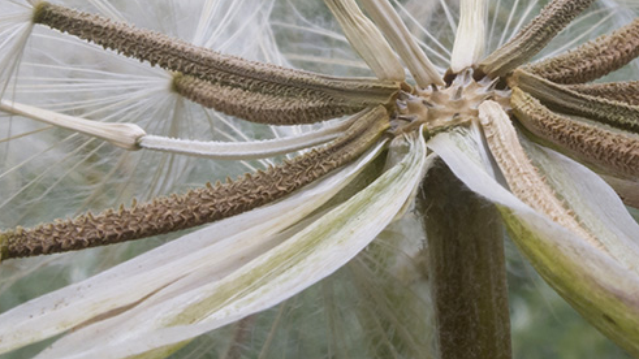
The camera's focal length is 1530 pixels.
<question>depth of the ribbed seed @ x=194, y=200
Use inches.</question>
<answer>1.8in.</answer>
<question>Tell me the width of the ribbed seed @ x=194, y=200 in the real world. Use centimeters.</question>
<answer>0.1cm.</answer>
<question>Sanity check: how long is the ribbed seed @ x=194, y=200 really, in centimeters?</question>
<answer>1.2cm.</answer>
